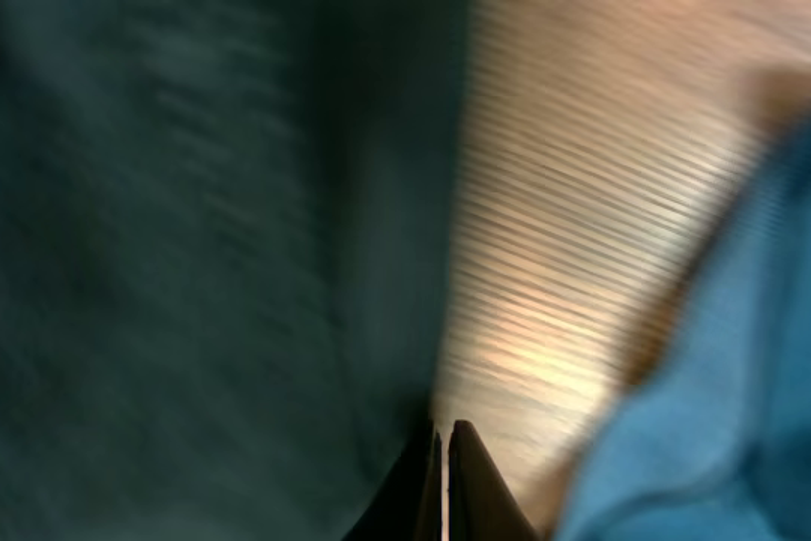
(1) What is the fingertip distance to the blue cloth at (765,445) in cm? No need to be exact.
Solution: Approximately 12 centimeters.
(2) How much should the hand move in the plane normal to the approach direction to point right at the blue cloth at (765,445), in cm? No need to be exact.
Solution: Right: 10 centimeters and down: 5 centimeters.
